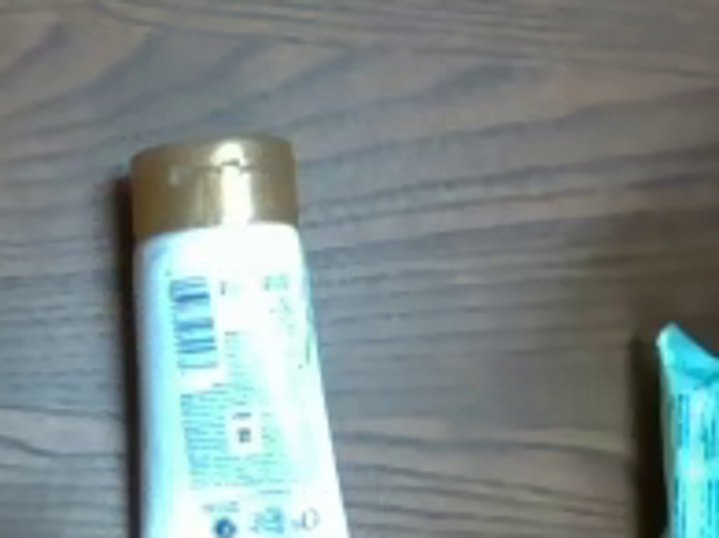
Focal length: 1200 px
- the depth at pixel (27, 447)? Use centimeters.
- It's 34.9 cm away.
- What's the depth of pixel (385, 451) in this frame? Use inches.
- That's 15.2 in.
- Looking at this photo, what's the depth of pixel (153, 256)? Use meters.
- I'd estimate 0.335 m.
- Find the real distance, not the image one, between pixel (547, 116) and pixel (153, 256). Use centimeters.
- roughly 15.3 cm
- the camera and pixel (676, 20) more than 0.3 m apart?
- yes
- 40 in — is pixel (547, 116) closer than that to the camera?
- yes
